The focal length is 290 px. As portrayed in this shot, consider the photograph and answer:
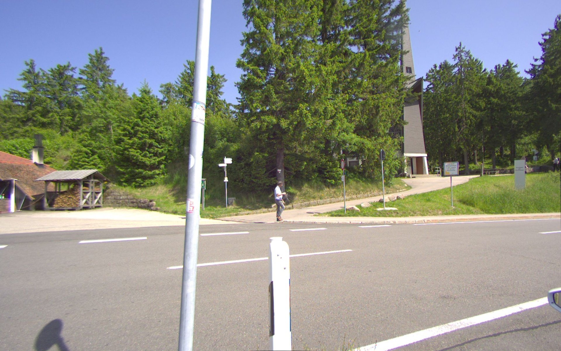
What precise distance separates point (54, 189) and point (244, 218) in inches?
668

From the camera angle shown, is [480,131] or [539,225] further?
[480,131]

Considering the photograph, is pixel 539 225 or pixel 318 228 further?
pixel 539 225

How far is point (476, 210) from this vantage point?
1813cm

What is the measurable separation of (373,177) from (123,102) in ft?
81.7

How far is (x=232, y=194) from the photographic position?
63.2ft

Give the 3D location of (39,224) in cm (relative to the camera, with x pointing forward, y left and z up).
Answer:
(1150, 970, -178)

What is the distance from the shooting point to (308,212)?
15.8m

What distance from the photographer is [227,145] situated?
2608 centimetres

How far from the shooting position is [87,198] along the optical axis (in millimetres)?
21464

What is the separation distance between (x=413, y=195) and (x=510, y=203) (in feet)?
23.6

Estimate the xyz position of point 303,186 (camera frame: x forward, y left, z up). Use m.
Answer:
(20.90, -1.54, -0.62)

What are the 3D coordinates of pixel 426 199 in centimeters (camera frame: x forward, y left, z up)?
(1822, -912, -130)

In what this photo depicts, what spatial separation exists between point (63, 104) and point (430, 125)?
226 feet

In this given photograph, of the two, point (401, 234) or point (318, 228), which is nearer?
point (401, 234)

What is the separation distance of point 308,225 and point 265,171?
381 inches

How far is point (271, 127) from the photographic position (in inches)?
686

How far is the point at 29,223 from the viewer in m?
11.7

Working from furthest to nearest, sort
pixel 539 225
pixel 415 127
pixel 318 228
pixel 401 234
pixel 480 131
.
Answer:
pixel 480 131 > pixel 415 127 > pixel 539 225 > pixel 318 228 > pixel 401 234

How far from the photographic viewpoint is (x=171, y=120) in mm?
27013

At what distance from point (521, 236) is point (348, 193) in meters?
13.6

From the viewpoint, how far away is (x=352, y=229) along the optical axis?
31.6 ft

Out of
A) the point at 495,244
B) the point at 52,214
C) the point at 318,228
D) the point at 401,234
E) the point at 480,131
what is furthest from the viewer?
the point at 480,131
